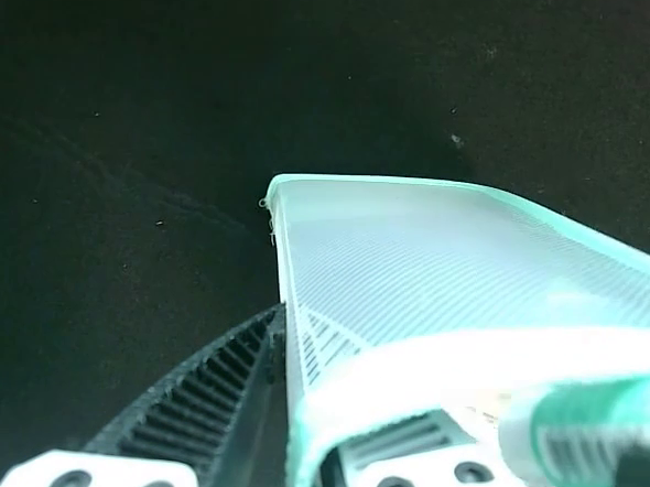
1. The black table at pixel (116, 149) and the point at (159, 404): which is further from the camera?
black table at pixel (116, 149)
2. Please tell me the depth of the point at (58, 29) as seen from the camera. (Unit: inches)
10.4
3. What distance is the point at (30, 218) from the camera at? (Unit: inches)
10.4
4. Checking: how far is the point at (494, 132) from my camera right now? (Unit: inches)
11.1
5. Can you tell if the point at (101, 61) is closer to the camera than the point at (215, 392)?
no
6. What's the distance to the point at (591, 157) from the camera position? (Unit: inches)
11.3
